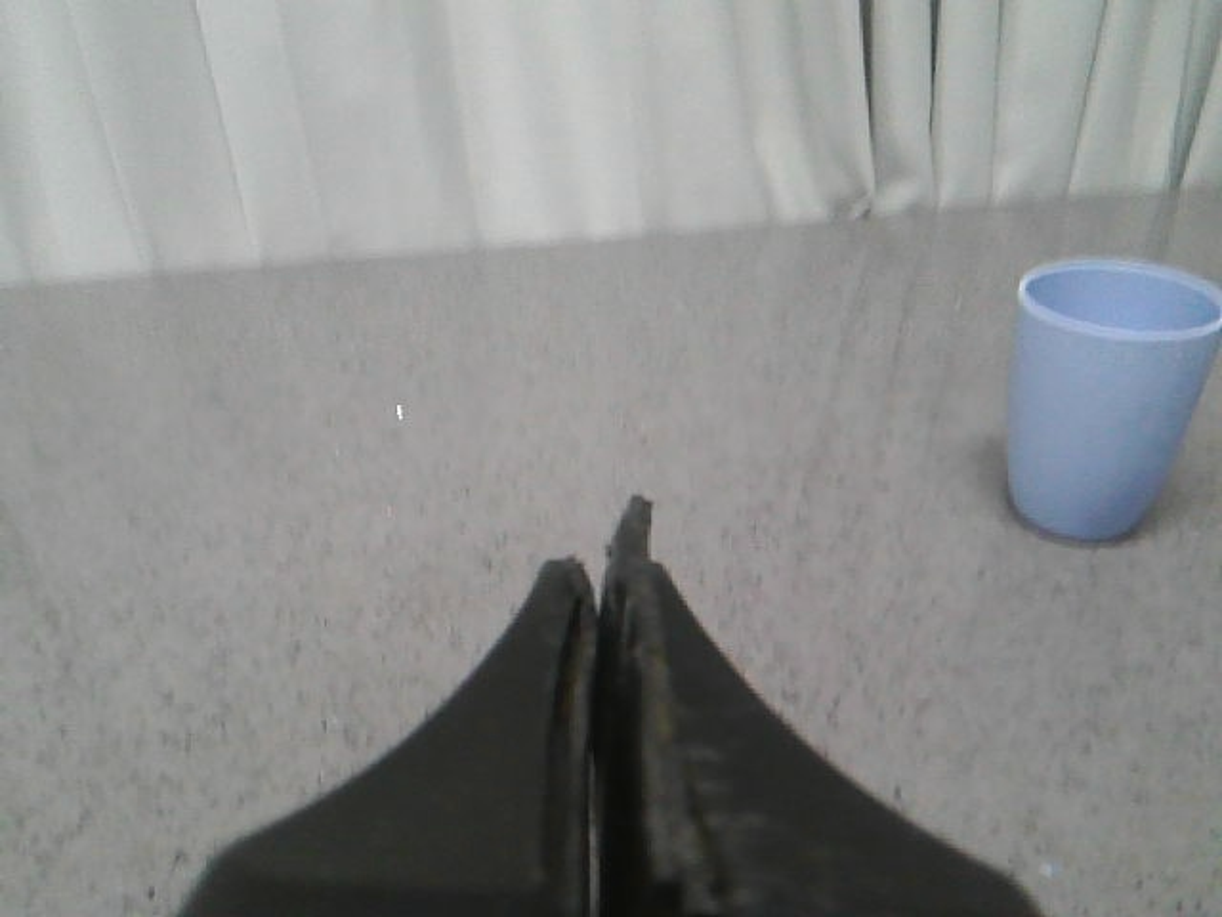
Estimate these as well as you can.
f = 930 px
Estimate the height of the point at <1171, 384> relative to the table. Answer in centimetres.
It's 8.4 cm up.
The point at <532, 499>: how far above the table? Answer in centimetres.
Its height is 0.0 cm.
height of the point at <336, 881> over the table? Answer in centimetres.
It's 21.7 cm up.
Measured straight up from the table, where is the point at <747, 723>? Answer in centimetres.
It's 20.2 cm up.
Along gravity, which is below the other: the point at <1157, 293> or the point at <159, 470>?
It's the point at <159, 470>.
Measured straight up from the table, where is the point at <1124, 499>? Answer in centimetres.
Its height is 2.5 cm.
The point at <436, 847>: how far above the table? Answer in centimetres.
Its height is 21.4 cm.
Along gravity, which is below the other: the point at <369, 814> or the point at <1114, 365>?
It's the point at <1114, 365>.
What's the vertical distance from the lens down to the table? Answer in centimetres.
The camera is at 26.6 cm.
